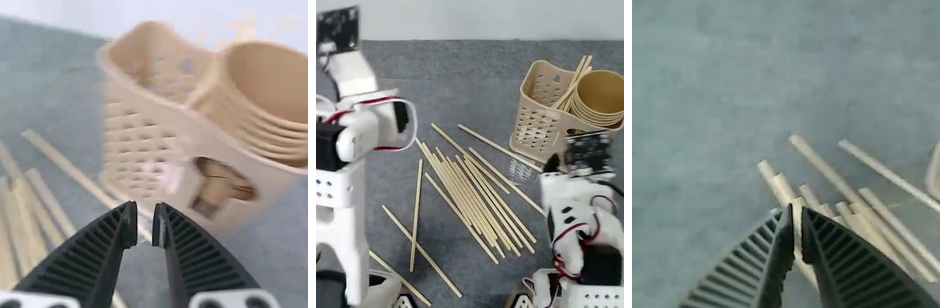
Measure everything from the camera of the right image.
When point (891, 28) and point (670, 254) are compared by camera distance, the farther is point (891, 28).
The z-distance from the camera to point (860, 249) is ten centimetres.
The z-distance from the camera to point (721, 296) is nine centimetres.
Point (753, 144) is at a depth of thirty-one centimetres.
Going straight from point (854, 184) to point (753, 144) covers nine centimetres.
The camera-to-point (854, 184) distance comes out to thirty-one centimetres.
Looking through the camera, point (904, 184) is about thirty-two centimetres away.
